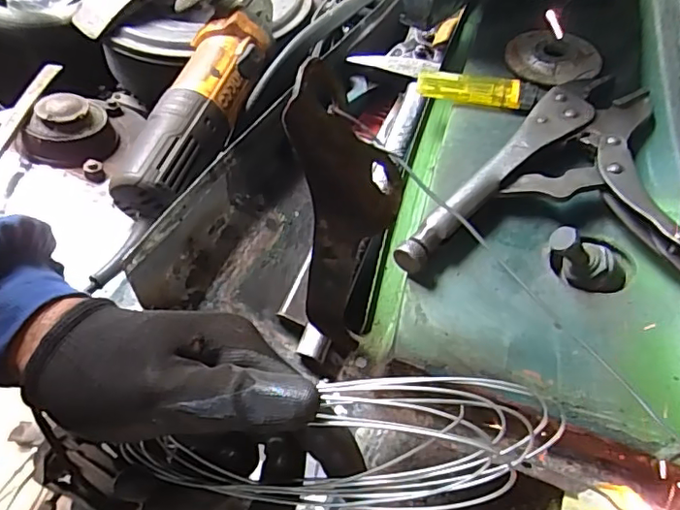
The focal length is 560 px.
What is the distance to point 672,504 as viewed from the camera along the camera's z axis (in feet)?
0.818

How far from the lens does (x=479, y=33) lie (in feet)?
1.528

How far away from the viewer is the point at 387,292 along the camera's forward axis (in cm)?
33.7

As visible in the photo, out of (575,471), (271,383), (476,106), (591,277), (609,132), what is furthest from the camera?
(476,106)

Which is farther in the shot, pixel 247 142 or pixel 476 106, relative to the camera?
pixel 247 142

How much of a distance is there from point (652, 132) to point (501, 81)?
0.101 meters

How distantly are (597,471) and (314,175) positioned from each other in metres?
0.192

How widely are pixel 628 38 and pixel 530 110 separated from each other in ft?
0.434

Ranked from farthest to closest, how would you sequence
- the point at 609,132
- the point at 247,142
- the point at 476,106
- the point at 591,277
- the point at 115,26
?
1. the point at 115,26
2. the point at 247,142
3. the point at 476,106
4. the point at 609,132
5. the point at 591,277

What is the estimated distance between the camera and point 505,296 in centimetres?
29.5

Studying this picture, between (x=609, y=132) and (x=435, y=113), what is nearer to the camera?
(x=609, y=132)

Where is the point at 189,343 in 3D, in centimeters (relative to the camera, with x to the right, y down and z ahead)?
(-6.7, 4.0, 25.0)

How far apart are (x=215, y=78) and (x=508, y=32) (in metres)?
0.238

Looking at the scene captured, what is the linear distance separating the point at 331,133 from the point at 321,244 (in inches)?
2.55

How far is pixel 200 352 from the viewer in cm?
25.2

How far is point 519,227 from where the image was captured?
32.5 cm

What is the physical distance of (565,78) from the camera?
0.394 metres

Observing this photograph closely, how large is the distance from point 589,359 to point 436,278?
0.085 meters

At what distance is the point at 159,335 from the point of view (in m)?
0.251

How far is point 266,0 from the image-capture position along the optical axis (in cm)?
53.0

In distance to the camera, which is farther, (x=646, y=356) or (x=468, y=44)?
(x=468, y=44)

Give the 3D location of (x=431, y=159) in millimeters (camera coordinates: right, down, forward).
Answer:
(63, -66, 389)

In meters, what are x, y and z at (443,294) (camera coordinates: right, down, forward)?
(0.055, 0.021, 0.297)
